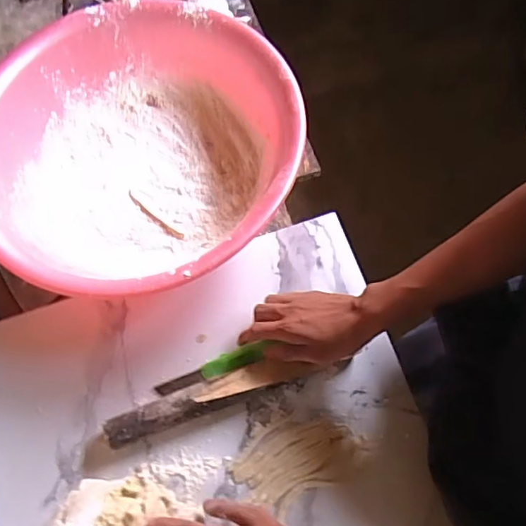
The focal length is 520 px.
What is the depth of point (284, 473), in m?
0.59
